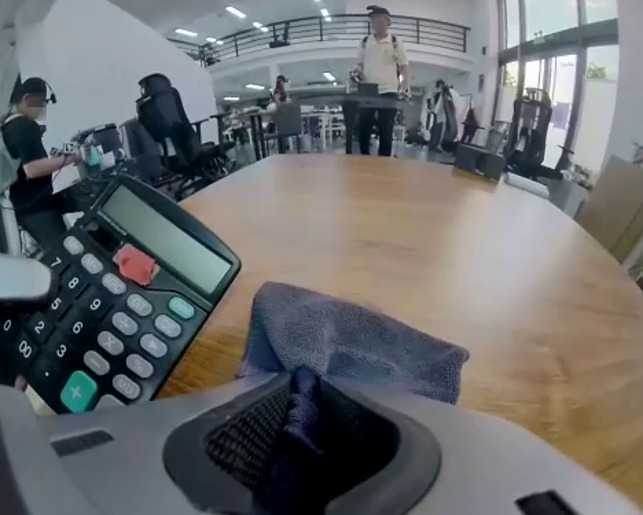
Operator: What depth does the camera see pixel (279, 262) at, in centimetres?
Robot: 19.9 centimetres
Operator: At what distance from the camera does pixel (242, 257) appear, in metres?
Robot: 0.208 metres
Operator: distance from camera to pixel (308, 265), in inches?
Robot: 7.7 inches
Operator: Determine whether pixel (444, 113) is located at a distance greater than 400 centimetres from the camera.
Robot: no
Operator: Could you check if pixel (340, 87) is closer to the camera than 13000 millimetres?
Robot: yes
